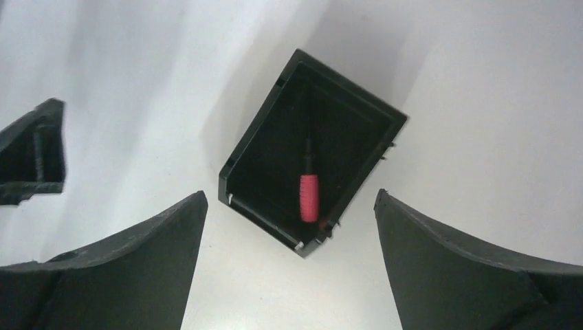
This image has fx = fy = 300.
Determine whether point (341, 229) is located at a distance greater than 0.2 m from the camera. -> Yep.
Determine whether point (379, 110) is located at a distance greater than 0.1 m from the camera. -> Yep.
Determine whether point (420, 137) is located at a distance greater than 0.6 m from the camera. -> Nope.
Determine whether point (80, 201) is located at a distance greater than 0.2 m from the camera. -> Yep.
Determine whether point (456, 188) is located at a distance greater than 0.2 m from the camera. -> Yep.
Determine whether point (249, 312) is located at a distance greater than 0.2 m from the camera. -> Yep.
